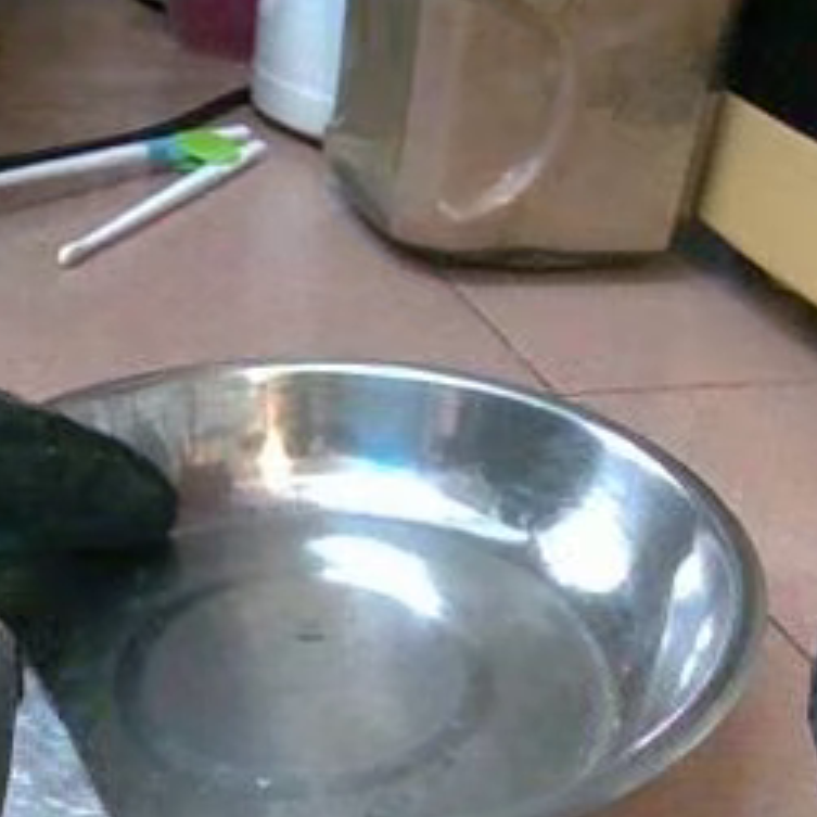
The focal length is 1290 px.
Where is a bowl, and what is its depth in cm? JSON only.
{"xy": [447, 613], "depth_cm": 28.4}
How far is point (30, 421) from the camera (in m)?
0.252
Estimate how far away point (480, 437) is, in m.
0.308
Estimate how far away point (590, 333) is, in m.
0.419
